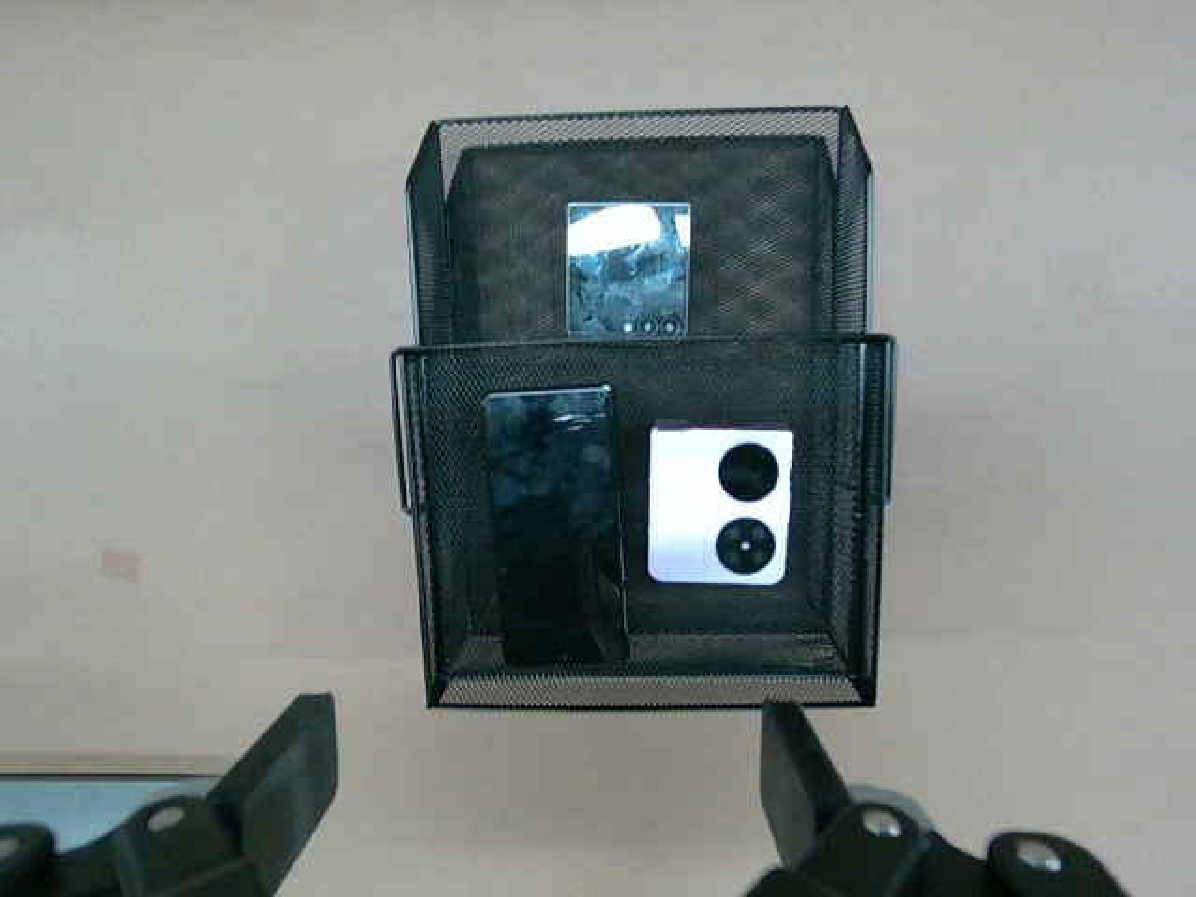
Tell me how far into the scene the small phone seen at (550, 438) sits, measured from the camera. (Unit: inches) Just the number.
Answer: 15.4
How wide is the small phone seen at (550, 438), for grasping purposes? (Unit: inches) Just the number.
Answer: 2.8
What would a ruler say the small phone seen at (550, 438) is, lengthwise? (Unit: inches) Just the number.
Answer: 6.2
